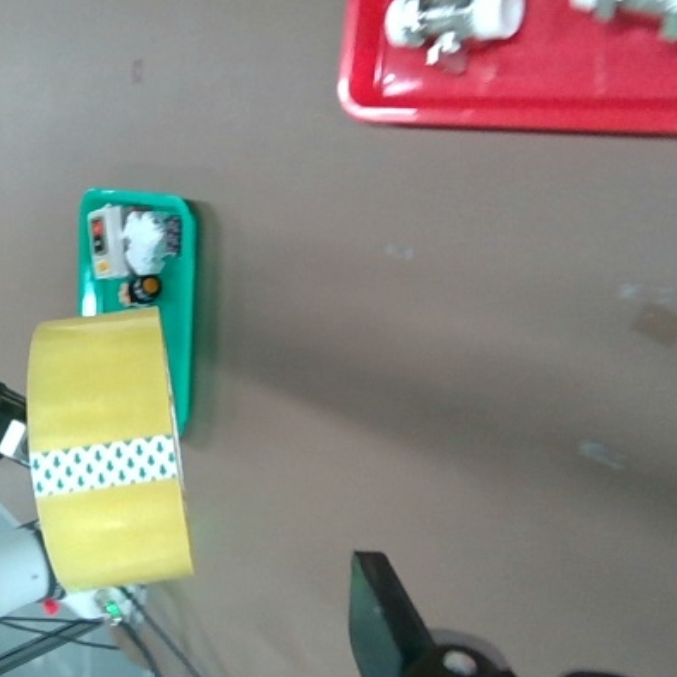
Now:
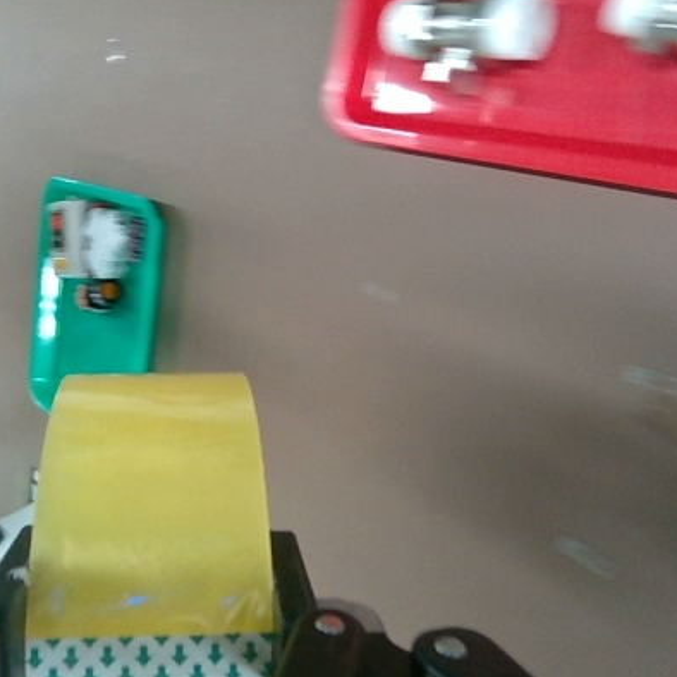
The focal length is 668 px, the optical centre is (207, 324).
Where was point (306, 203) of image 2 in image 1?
[327, 183]
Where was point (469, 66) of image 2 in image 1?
[458, 48]
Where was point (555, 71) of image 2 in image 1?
[533, 44]
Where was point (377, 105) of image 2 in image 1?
[385, 90]
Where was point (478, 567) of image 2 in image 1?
[510, 481]
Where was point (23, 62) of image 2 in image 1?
[49, 90]
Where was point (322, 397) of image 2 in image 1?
[356, 353]
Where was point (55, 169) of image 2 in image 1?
[90, 182]
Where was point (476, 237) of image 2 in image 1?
[480, 193]
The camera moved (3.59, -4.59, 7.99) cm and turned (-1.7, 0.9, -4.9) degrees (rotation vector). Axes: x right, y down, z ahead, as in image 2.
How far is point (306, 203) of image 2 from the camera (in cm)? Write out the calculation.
In image 1: (327, 183)
Lens distortion: small
Without the rotation = (327, 183) rotated by (1.7, -0.9, 4.9) degrees = (329, 173)
Shift in y = 173 - 203 = -30 px
Pixels from centre = 173 - 324 = -151 px
Depth = (focal length · move down - pixels from centre · move ahead) / shift = (668 · (-4.59) - (-151) · 7.99) / (-30) = (-3066.12 - (-1206.49)) / (-30) = -1859.63 / (-30) = 62.0 cm
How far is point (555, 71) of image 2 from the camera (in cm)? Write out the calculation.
In image 1: (533, 44)
Lens distortion: small
Without the rotation = (533, 44) rotated by (1.7, -0.9, 4.9) degrees = (548, 51)
Shift in y = 51 - 71 = -20 px
Pixels from centre = 51 - 324 = -273 px
Depth = (focal length · move down - pixels from centre · move ahead) / shift = (668 · (-4.59) - (-273) · 7.99) / (-20) = (-3066.12 - (-2181.27)) / (-20) = -884.85 / (-20) = 44.2 cm
